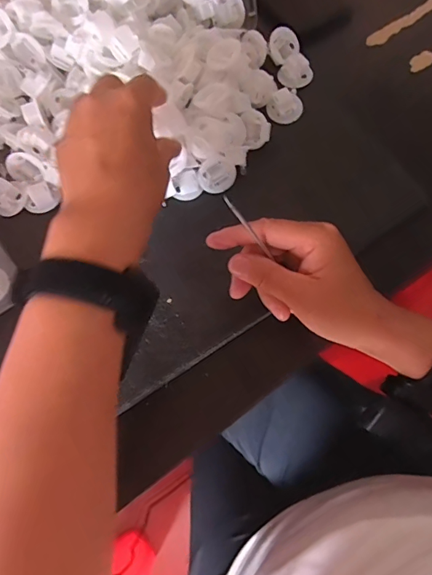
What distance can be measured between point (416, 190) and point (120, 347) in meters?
0.289

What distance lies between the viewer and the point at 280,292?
0.307m

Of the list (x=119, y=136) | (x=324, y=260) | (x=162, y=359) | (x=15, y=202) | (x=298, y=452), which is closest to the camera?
(x=119, y=136)

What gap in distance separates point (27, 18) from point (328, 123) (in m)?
0.287

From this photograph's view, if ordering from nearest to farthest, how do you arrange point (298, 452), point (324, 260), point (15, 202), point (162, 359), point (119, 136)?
point (119, 136), point (324, 260), point (162, 359), point (15, 202), point (298, 452)

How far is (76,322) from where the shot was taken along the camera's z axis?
0.715 feet

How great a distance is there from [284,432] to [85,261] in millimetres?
315

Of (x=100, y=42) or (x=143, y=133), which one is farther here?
(x=100, y=42)

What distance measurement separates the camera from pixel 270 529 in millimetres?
420

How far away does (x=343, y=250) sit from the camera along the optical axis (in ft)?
1.012

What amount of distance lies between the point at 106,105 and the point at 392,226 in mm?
251

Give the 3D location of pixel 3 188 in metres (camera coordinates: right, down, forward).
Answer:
(-0.184, -0.086, 0.385)

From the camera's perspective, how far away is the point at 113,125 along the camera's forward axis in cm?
26.9

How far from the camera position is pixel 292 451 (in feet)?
1.497

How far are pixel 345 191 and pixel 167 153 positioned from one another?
16.2 cm

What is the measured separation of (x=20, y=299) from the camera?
238 mm

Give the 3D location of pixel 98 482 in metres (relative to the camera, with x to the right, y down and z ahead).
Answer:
(-0.058, 0.096, 0.219)

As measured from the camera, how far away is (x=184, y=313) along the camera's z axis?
14.08 inches

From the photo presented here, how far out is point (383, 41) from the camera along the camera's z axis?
46.9 cm

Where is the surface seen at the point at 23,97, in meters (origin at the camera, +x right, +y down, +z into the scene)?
(-0.180, -0.177, 0.414)

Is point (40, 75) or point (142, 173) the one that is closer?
point (142, 173)

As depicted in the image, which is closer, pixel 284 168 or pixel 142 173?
pixel 142 173

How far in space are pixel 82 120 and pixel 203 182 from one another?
0.138 meters
